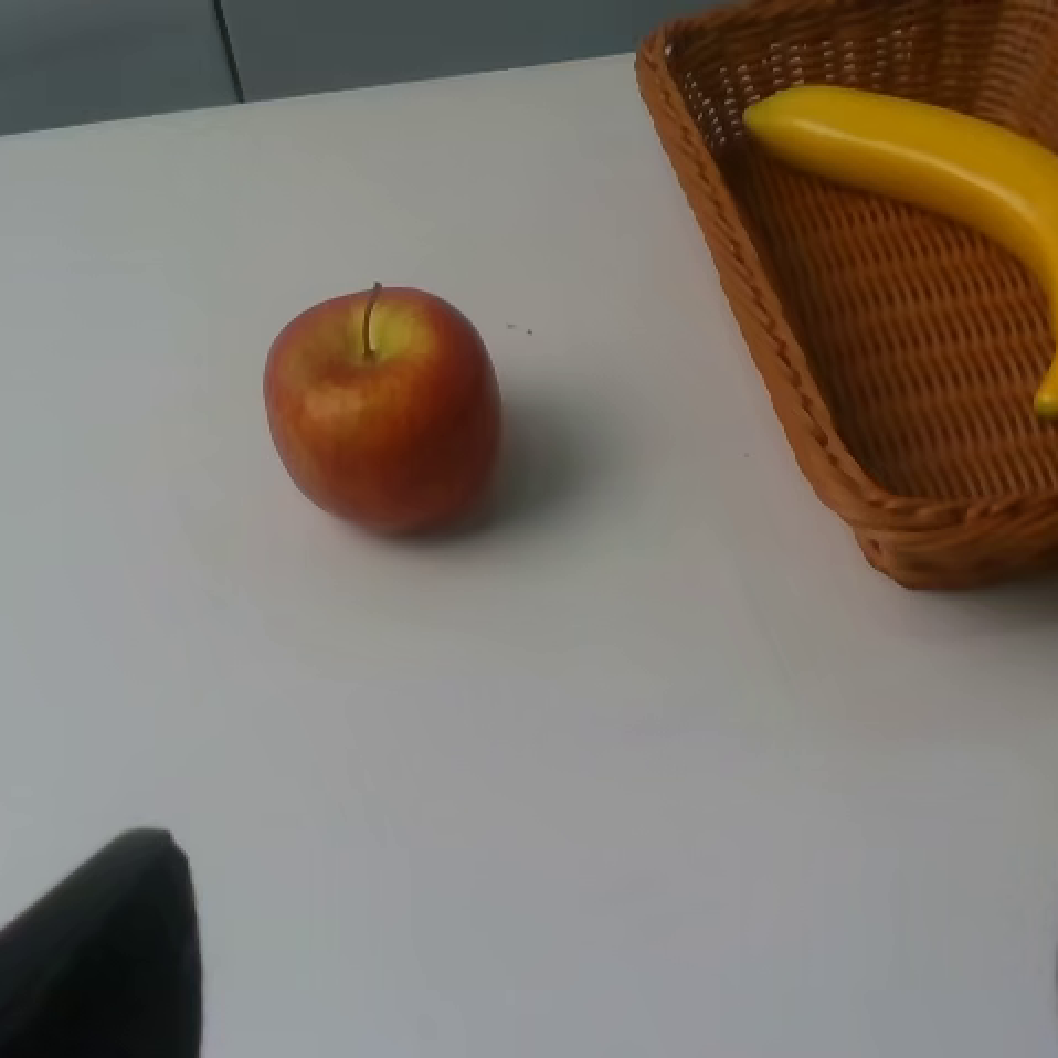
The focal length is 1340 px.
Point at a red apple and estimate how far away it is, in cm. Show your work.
Position in the image: (383, 407)
Opposite edges: (352, 295), (420, 533)
Apparent size = √((420 - 352)² + (533 - 295)²) = 248 px
Actual size ≈ 8.1 cm
Depth = focal length · actual size / apparent size = 1340 · 8.1 / 248 = 43.8 cm
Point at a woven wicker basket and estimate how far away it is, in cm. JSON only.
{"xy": [933, 533], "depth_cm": 38.0}
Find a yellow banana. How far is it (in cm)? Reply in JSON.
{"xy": [977, 186], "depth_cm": 51.4}
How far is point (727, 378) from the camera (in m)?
0.509
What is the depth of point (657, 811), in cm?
39.8
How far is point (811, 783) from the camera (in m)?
0.402
